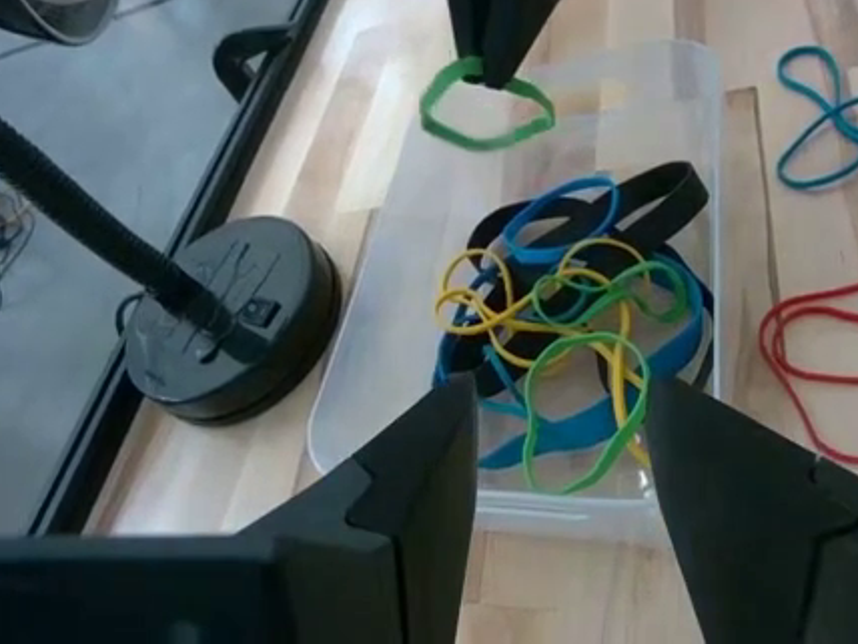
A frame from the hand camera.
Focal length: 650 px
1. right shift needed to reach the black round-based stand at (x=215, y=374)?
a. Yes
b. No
b.
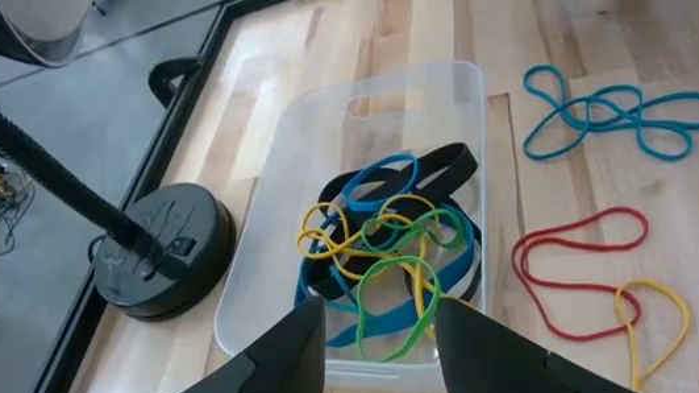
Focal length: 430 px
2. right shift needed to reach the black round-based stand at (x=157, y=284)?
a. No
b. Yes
a.
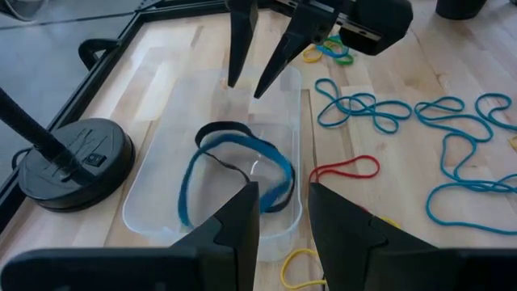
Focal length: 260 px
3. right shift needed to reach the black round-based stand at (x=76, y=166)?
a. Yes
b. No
b.
